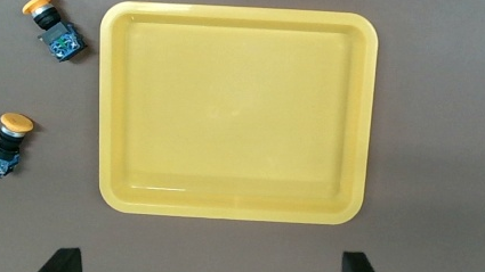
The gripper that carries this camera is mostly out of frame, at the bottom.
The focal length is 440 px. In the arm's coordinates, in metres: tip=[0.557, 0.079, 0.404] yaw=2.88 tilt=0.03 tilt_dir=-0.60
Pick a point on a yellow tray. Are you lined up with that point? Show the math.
Yellow tray: at (236, 108)
Spot straight below the gripper: (244, 114)
Error right in the image ≈ -0.009 m
Error up in the image ≈ 0.008 m
Image right, in the arm's axes = (cos(yaw), sin(yaw)) = (cos(2.88), sin(2.88)) = (-0.966, 0.259)
Image up, in the arm's axes = (-sin(yaw), cos(yaw)) = (-0.259, -0.966)
Move = error right · image right + error up · image up = -0.009 · (-0.966, 0.259) + 0.008 · (-0.259, -0.966) = (0.007, -0.010) m
New position = tip + move = (0.557, 0.079) + (0.007, -0.010) = (0.564, 0.069) m
Length of the move = √(0.007² + (-0.010)²) = 0.012 m
Lined up (within 0.02 m)? 0.012 < 0.02, so yes
